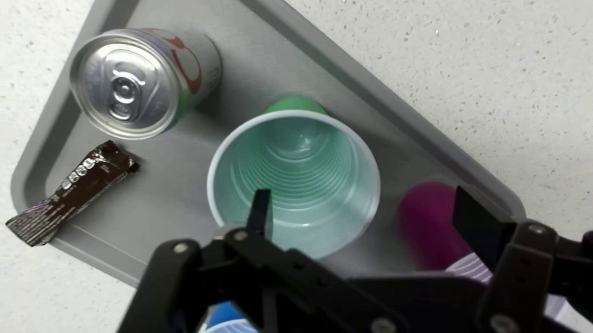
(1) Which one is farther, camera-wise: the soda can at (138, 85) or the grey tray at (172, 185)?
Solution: Looking at the soda can at (138, 85) and the grey tray at (172, 185), the one further back is the grey tray.
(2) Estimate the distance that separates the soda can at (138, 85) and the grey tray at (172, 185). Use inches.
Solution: The grey tray at (172, 185) lies at a distance from the soda can at (138, 85) of about 6.3 inches.
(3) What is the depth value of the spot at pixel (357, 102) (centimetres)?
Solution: Along the camera's viewing axis, the spot at pixel (357, 102) is 28.3 centimetres out.
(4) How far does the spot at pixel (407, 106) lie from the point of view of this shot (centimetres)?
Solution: The camera is separated from the spot at pixel (407, 106) by 27.7 centimetres.
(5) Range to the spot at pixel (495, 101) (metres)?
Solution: Along the camera's viewing axis, the spot at pixel (495, 101) is 0.284 metres out.
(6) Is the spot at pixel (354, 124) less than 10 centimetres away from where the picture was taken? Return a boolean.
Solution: False
